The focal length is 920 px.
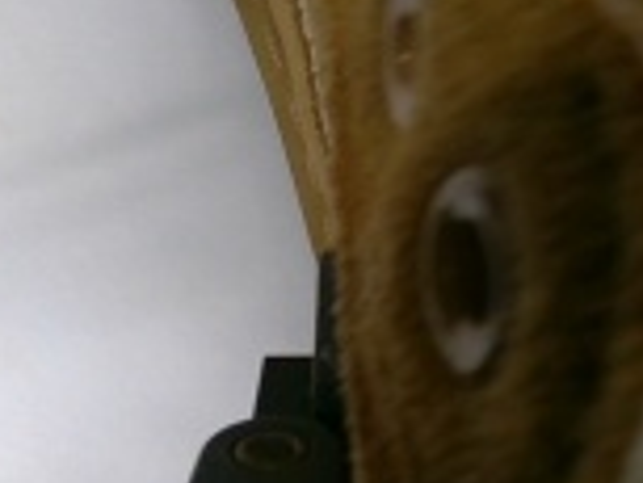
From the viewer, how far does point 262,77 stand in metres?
0.179

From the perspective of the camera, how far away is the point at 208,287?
0.624 ft

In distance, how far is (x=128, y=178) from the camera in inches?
7.30

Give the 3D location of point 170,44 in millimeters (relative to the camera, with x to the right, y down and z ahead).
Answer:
(-29, -38, 180)

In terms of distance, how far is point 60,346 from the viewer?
0.193m

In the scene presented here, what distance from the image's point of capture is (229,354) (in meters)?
0.193

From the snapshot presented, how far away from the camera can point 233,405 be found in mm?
195

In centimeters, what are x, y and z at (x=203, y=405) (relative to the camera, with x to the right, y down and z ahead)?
(-2.5, 3.5, 19.5)

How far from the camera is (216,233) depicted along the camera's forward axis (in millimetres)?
188

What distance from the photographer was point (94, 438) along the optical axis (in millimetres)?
197

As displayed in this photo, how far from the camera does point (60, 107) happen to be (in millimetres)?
183

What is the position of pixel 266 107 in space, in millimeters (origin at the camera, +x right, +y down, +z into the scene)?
(-10, -26, 182)
